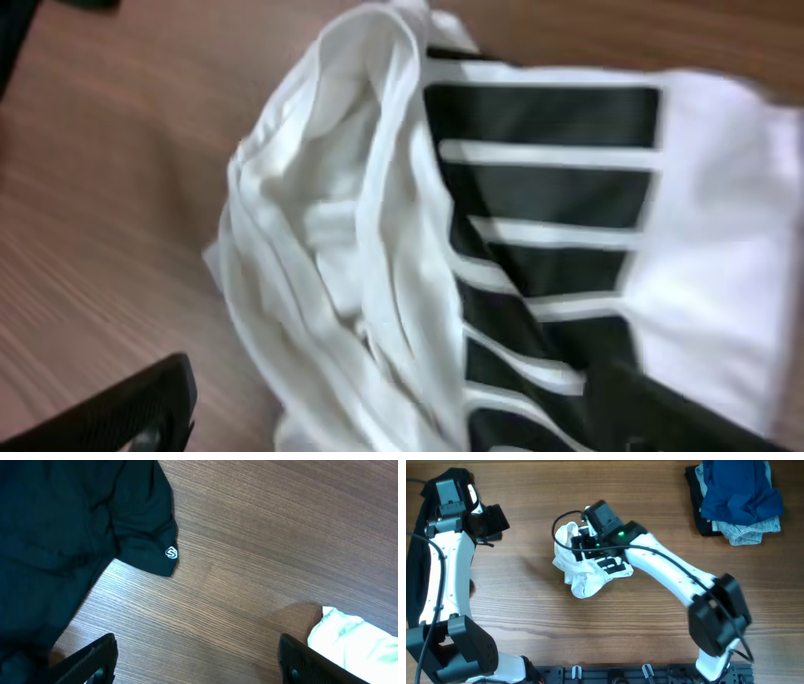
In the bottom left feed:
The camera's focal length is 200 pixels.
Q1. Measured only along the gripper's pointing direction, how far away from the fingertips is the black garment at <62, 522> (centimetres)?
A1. Around 16.9 centimetres.

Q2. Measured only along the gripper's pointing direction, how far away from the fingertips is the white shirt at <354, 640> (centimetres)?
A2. Around 14.5 centimetres.

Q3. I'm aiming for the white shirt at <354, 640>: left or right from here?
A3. Right.

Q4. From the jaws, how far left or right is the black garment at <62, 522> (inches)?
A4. Left: 6.4 inches.

